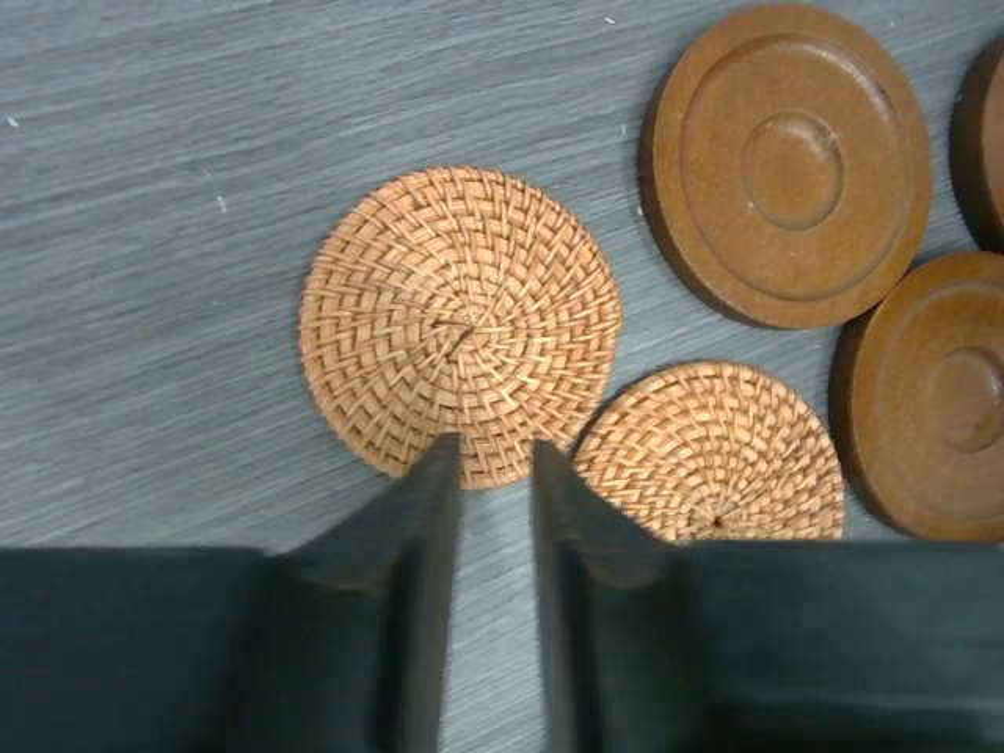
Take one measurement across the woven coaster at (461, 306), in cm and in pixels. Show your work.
Physical span ~ 9.6 cm
Edges: (303, 298), (613, 354)
Span in the image = sqrt((613 - 303)**2 + (354 - 298)**2) = 315 px
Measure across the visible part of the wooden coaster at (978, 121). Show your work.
Physical span ~ 6.8 cm
Edges: (977, 58), (977, 240)
Span in the image = 240 - 58 = 182 px
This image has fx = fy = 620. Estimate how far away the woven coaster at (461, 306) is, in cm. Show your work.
Distance from the camera = focal length * physical span / span in the image = 620 * 9.6 / 315 = 18.9 cm
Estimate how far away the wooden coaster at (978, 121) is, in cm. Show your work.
Distance from the camera = focal length * physical span / span in the image = 620 * 6.8 / 182 = 23.2 cm
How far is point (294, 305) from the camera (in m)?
0.18
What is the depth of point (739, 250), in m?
0.20
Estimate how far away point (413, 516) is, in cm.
10.3
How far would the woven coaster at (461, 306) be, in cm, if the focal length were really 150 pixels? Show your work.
Distance from the camera = focal length * physical span / span in the image = 150 * 9.6 / 315 = 4.6 cm
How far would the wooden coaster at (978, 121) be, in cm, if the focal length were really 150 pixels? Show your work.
Distance from the camera = focal length * physical span / span in the image = 150 * 6.8 / 182 = 5.6 cm
